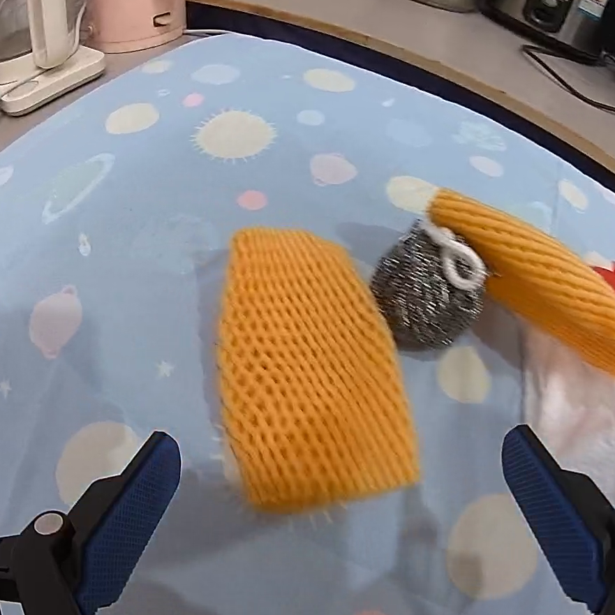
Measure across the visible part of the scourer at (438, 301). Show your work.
True size: about 5.3 cm
Opposite edges: (389, 251), (466, 329)
Size in the image = sqrt((466 - 389)^2 + (329 - 251)^2) = 110 px
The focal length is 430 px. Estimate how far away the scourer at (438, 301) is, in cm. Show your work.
Depth = focal length * true size / size in the image = 430 * 5.3 / 110 = 20.7 cm
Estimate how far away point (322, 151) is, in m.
0.315
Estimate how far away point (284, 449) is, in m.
0.165
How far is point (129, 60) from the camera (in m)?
0.439
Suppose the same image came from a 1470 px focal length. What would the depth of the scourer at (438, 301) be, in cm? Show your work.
Depth = focal length * true size / size in the image = 1470 * 5.3 / 110 = 70.8 cm
